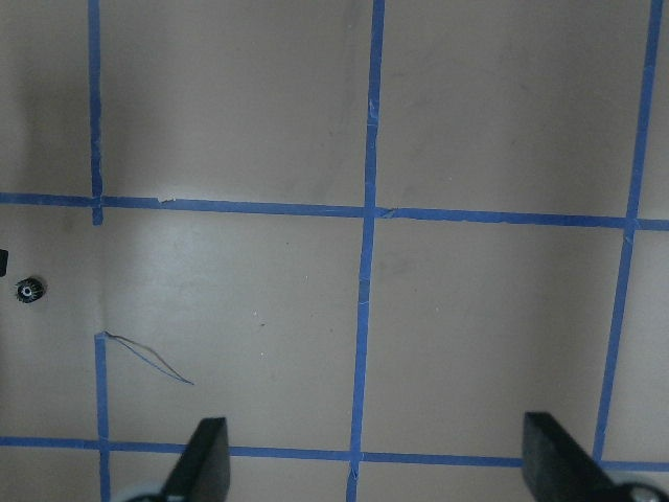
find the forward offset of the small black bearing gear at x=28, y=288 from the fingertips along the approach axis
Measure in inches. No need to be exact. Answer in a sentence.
Only counting the approach direction, the small black bearing gear at x=28, y=288 is forward of the fingertip plane by 11 inches.
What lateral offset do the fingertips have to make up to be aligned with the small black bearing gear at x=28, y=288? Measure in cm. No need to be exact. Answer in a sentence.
Measured left/right from the fingertips, the small black bearing gear at x=28, y=288 sits 30 centimeters left.
